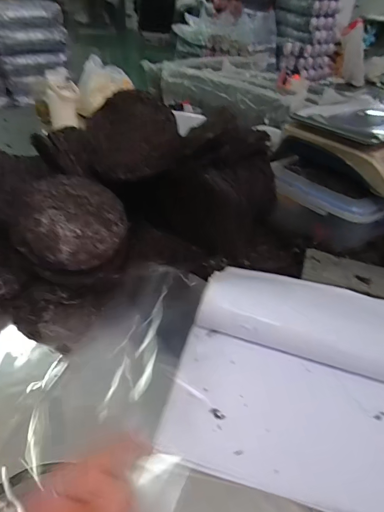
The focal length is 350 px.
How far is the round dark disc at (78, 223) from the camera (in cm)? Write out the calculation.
Endpoints: (15, 223), (128, 223)
True size ≈ 22.8 cm
Apparent size = 128 − 15 = 113 px
Depth = focal length × true size ÷ apparent size = 350 × 22.8 ÷ 113 = 70.6 cm
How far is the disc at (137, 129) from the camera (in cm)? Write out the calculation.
Endpoints: (85, 137), (180, 137)
True size ≈ 20.5 cm
Apparent size = 180 − 85 = 95 px
Depth = focal length × true size ÷ apparent size = 350 × 20.5 ÷ 95 = 75.5 cm
